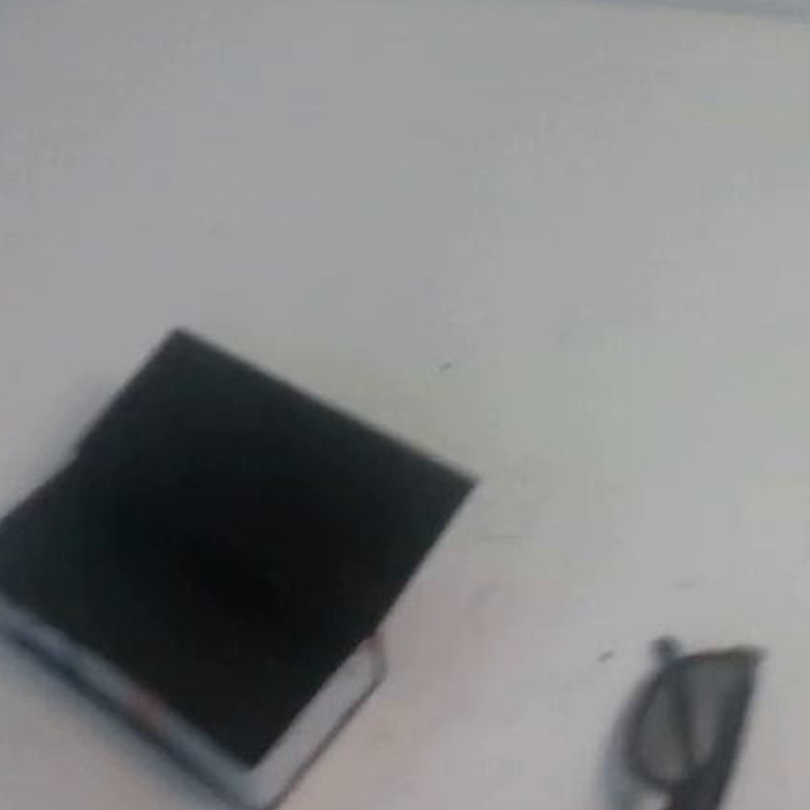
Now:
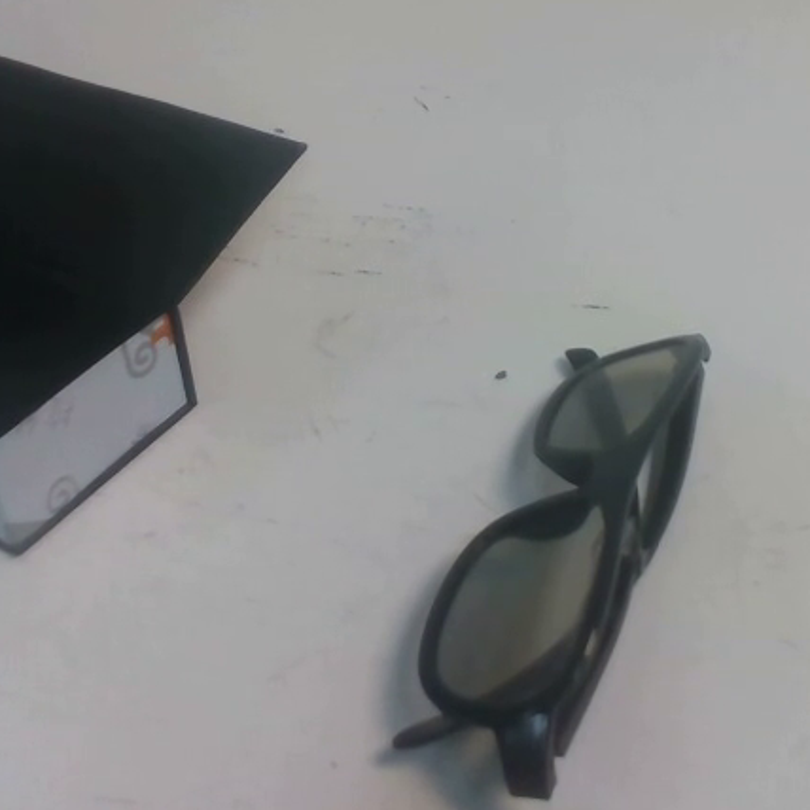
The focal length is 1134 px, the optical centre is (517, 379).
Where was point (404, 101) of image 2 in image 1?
[532, 337]
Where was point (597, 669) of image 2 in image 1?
out of view
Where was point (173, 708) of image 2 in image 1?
out of view
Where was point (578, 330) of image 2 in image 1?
[667, 612]
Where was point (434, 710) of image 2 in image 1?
out of view
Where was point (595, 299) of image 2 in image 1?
[682, 579]
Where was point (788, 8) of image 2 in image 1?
out of view
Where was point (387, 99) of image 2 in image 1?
[518, 334]
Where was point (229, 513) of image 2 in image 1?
[409, 787]
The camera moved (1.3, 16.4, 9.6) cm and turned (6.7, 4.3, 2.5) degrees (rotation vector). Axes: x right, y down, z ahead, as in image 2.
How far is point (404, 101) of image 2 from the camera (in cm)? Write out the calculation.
In image 1: (532, 337)
Lens distortion: small
Corrected for the turn = (532, 337) rotated by (-6.7, -4.3, -2.5) degrees = (448, 471)
Disparity in y = 471 - 101 = 370 px
Pixels from centre = 471 - 379 = 92 px
Depth = (focal length * move down - pixels from centre * move ahead) / disparity = (1134 * 16.4 - 92 * 9.6) / 370 = (18597.6 - 883.2) / 370 = 17714.4 / 370 = 47.9 cm
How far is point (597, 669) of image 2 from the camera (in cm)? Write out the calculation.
In image 1: out of view, so can't triangulate
Depth ~ 25.5 cm
